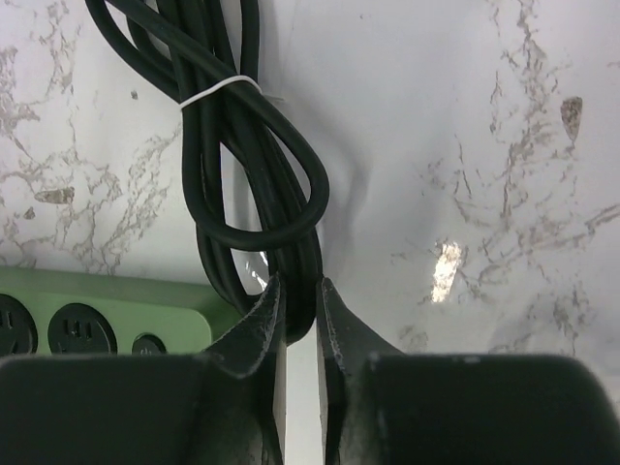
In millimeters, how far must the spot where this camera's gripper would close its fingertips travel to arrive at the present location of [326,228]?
30

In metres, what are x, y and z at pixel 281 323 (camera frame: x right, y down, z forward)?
(-0.007, 0.024, 0.103)

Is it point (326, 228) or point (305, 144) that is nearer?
point (305, 144)

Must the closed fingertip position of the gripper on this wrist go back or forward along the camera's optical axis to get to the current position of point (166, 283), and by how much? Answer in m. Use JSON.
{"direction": "forward", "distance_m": 0.038}

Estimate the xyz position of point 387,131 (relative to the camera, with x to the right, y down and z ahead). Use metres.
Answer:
(0.032, -0.042, 0.154)

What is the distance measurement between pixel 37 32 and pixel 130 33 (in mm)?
62

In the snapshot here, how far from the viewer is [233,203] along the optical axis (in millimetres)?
175

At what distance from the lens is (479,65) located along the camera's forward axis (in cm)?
14.2

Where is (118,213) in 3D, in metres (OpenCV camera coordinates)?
(-0.096, -0.010, 0.191)

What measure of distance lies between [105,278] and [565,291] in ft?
0.69

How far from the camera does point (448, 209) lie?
15.3cm

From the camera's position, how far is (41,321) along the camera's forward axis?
0.578 ft

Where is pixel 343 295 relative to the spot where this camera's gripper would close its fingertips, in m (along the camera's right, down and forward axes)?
(0.018, 0.007, 0.020)

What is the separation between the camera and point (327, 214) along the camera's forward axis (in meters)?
0.17

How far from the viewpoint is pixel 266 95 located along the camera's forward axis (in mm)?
164

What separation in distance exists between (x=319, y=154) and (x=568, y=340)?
126 millimetres

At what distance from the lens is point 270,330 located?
0.09 m

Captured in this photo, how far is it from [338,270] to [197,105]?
8.9cm

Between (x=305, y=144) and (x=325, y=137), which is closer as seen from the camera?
(x=305, y=144)

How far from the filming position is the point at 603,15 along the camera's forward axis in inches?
5.16

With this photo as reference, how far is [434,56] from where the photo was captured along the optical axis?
14.6 centimetres

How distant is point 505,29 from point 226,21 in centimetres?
11.2

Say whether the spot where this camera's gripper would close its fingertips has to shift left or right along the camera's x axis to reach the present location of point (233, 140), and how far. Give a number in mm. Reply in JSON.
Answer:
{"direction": "left", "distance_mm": 27}

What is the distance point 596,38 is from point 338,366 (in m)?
0.15
